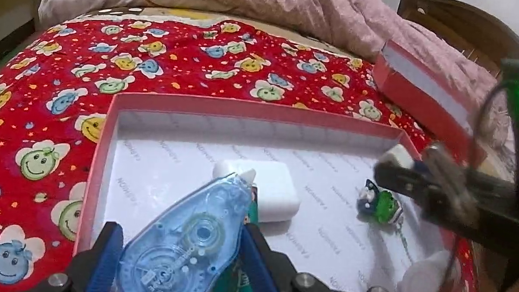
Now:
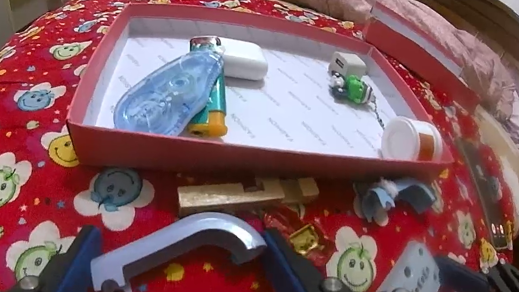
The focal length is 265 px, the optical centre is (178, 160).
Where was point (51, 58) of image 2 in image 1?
[19, 171]
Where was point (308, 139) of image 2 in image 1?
out of view
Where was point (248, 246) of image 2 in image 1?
out of view
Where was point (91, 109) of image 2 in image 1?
out of view
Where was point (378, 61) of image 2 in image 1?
[406, 150]
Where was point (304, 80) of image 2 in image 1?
[333, 200]
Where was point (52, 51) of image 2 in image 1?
[19, 160]
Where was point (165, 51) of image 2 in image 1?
[168, 166]
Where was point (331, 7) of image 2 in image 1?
[335, 35]
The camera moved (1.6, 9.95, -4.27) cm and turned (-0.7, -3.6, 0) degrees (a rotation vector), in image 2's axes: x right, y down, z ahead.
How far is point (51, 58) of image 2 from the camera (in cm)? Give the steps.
Same point in image 1: (19, 171)
Lens distortion: too large to triangulate
Estimated depth: about 20.9 cm
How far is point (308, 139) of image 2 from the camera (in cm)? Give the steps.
Same point in image 1: out of view, so can't triangulate
Estimated depth: about 16.3 cm
